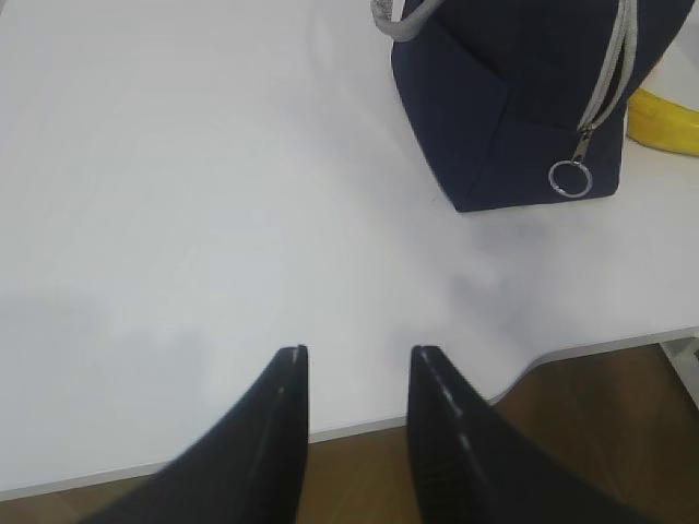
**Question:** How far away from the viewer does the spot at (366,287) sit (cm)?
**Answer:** approx. 40.0 cm

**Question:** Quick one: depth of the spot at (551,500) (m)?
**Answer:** approx. 0.065 m

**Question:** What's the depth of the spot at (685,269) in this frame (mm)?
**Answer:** approx. 415 mm

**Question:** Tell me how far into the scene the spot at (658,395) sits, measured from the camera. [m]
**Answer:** approx. 1.128 m

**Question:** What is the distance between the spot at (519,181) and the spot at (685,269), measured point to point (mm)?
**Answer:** approx. 144 mm

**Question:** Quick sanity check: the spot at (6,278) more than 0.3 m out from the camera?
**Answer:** yes

